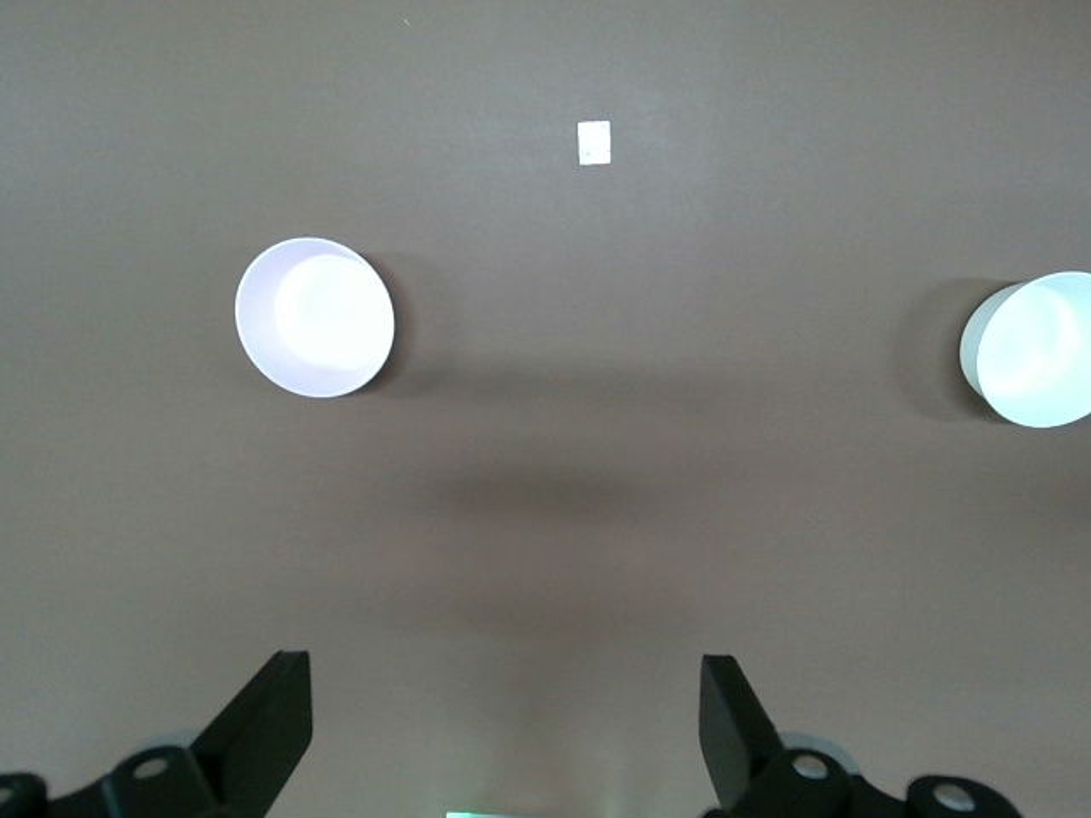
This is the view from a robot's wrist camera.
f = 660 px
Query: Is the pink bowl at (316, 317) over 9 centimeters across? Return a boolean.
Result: True
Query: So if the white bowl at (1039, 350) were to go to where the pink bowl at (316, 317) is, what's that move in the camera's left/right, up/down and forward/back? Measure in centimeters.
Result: Left 57.3 centimeters, up 2.7 centimeters and forward 1.5 centimeters.
